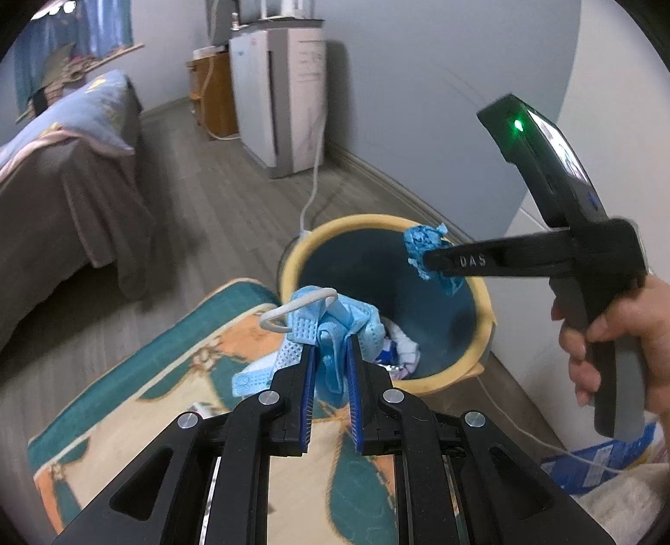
pixel 522,389 rearward offset from pixel 490,248:
13.2 in
distance camera to pixel 359,73:
27.0 in
distance from camera to pixel 425,314:
17.3 in
